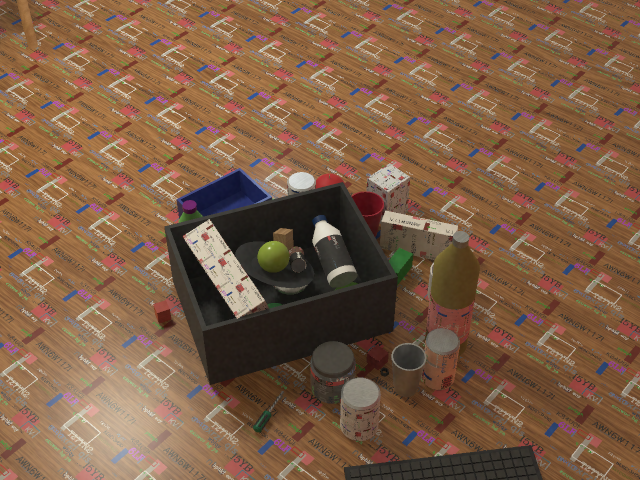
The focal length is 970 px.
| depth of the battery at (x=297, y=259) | 1.99m |
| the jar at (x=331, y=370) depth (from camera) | 1.85m |
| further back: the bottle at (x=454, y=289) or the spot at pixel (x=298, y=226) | the spot at pixel (x=298, y=226) |
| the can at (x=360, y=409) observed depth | 1.78m |
